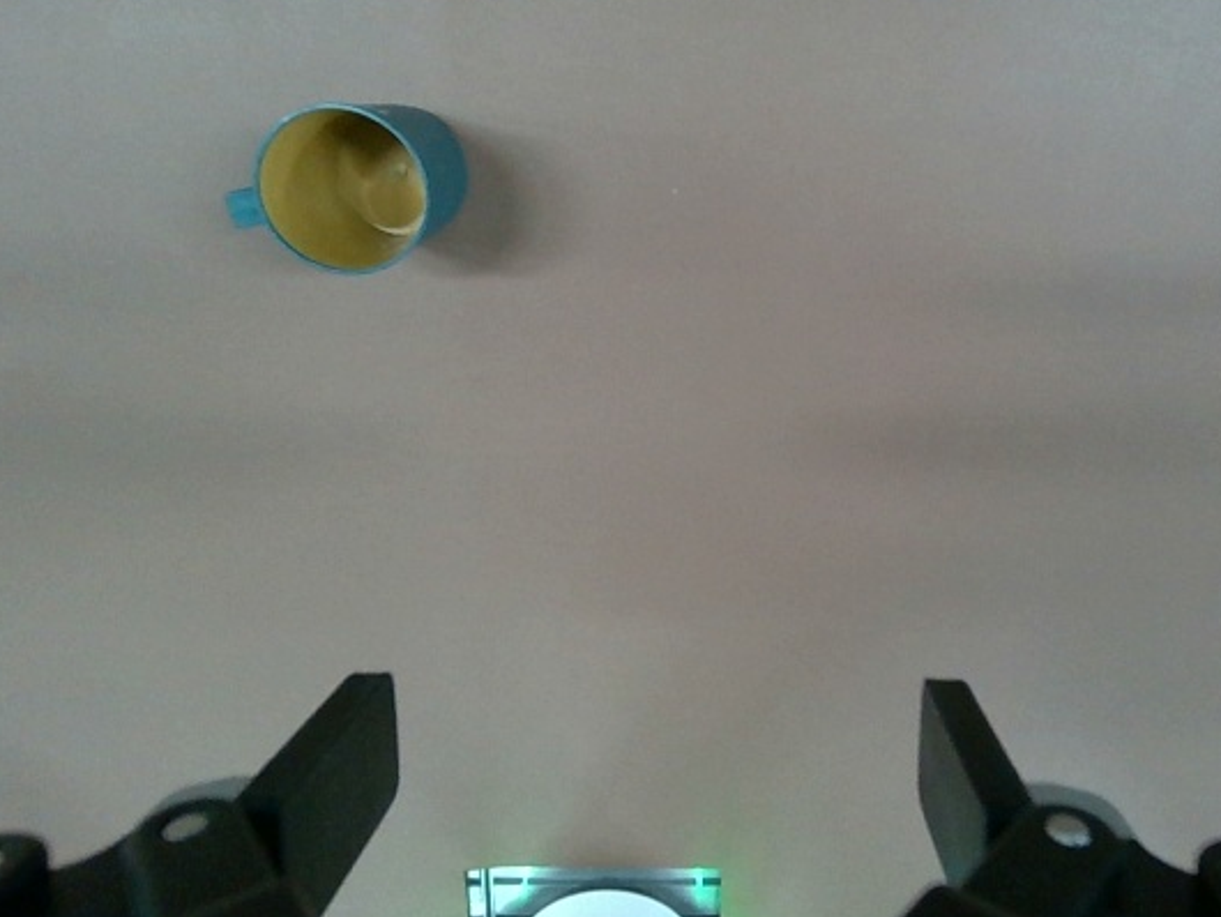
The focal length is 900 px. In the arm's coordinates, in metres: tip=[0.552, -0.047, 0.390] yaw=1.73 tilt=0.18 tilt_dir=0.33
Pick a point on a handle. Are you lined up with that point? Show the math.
Handle: at (243, 203)
Where the gripper would land: (682, 284)
Gap right in the image ~ -0.217 m
Gap up in the image ~ 0.060 m
Image right, in the arm's axes = (cos(yaw), sin(yaw)) = (cos(1.73), sin(1.73)) = (-0.159, 0.987)
Image up, in the arm's axes = (-sin(yaw), cos(yaw)) = (-0.987, -0.159)
Move = gap right * image right + gap up * image up = -0.217 * (-0.159, 0.987) + 0.060 * (-0.987, -0.159) = (-0.025, -0.224) m
Target = tip + move = (0.552, -0.047) + (-0.025, -0.224) = (0.527, -0.271) m
Distance to move = sqrt((-0.025)**2 + (-0.224)**2) = 0.225 m
Lined up (within 0.02 m)? 0.225 >= 0.02, so no
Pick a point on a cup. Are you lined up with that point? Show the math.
Cup: at (360, 180)
Where the gripper would land: (682, 284)
Gap right in the image ~ -0.184 m
Gap up in the image ~ 0.065 m
Image right, in the arm's axes = (cos(yaw), sin(yaw)) = (cos(1.73), sin(1.73)) = (-0.159, 0.987)
Image up, in the arm's axes = (-sin(yaw), cos(yaw)) = (-0.987, -0.159)
Move = gap right * image right + gap up * image up = -0.184 * (-0.159, 0.987) + 0.065 * (-0.987, -0.159) = (-0.035, -0.192) m
Target = tip + move = (0.552, -0.047) + (-0.035, -0.192) = (0.517, -0.239) m
Distance to move = sqrt((-0.035)**2 + (-0.192)**2) = 0.195 m
Lined up (within 0.02 m)? 0.195 >= 0.02, so no
